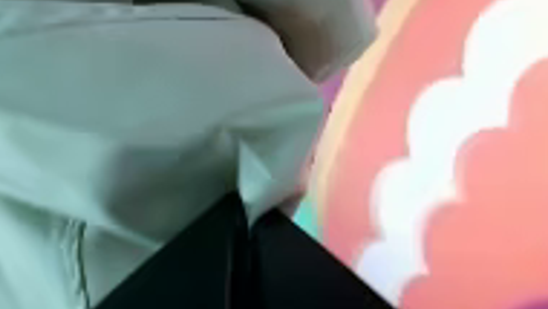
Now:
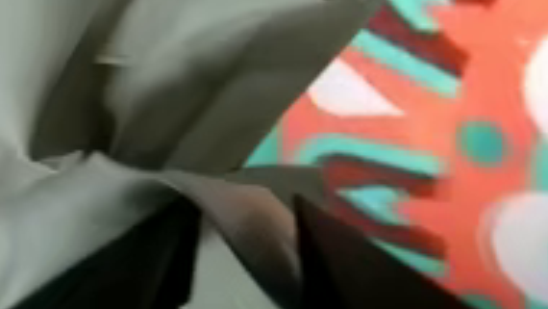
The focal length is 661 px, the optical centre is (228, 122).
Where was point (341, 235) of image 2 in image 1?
on the gripper
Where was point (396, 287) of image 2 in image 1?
on the gripper
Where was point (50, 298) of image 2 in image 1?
on the gripper
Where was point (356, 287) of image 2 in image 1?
on the gripper
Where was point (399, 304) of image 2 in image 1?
on the gripper
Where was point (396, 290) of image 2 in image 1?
on the gripper
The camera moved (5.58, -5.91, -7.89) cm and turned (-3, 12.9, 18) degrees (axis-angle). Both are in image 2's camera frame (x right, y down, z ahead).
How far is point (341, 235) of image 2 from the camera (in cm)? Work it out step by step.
In image 1: it moves with the camera, so can't triangulate
Depth: about 13.7 cm
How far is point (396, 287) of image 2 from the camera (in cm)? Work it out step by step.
In image 1: it moves with the camera, so can't triangulate
Depth: about 11.2 cm
